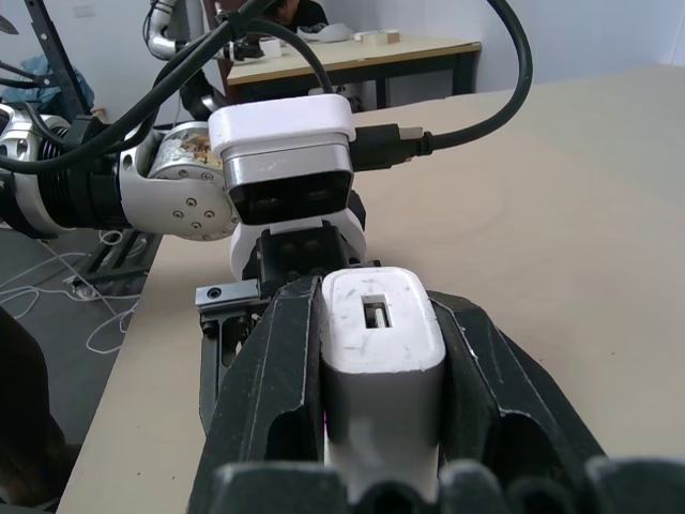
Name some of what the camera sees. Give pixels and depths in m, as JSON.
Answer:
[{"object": "white charger", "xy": [382, 327], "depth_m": 0.081}]

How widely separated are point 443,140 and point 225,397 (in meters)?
0.138

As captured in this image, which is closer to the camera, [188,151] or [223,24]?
[223,24]

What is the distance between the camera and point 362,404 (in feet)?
0.234

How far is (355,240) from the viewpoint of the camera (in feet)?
0.686

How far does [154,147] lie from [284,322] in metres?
0.205

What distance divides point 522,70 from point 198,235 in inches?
7.54

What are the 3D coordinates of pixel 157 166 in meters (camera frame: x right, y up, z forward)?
(-0.096, 0.048, 0.227)

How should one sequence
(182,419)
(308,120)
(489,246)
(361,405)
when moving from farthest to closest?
(489,246) > (182,419) > (308,120) > (361,405)

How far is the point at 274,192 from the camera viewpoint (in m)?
0.146

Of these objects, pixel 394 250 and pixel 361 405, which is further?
pixel 394 250

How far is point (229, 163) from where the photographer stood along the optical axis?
135 millimetres

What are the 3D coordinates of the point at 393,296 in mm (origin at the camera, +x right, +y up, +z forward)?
(11, -8, 85)

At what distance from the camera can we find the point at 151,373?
0.228 metres

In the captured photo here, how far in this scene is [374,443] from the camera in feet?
0.249

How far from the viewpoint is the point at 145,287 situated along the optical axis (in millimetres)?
305

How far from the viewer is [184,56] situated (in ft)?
0.500
